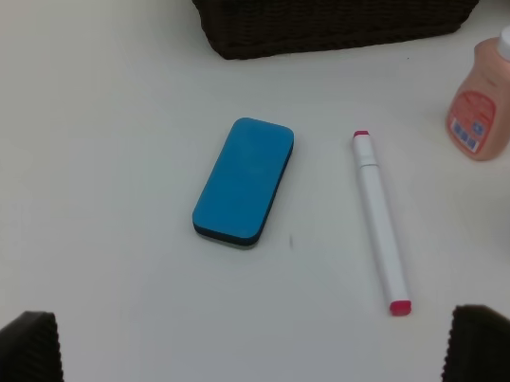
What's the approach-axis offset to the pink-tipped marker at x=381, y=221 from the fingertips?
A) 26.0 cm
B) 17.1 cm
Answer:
A
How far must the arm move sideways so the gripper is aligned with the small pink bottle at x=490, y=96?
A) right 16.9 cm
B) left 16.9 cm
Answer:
A
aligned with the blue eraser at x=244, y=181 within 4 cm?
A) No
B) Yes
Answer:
A
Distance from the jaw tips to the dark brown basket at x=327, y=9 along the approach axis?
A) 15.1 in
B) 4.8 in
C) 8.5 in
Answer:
A
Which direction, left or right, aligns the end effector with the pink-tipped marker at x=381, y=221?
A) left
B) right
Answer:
B
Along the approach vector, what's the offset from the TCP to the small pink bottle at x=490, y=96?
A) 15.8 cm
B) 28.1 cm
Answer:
B
